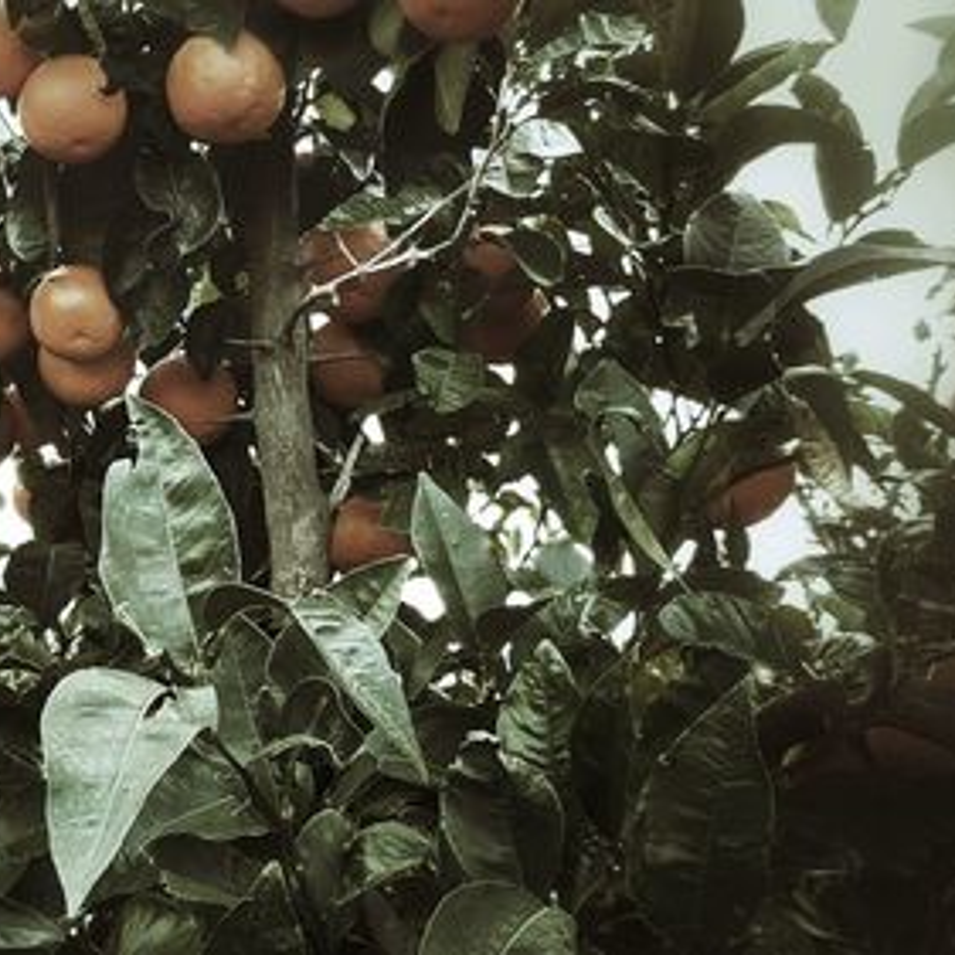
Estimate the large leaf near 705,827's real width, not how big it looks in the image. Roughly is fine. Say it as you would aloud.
two inches
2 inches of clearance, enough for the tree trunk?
yes
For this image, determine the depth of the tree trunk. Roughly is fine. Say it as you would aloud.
fifty-four inches
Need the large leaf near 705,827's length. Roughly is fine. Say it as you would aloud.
five inches
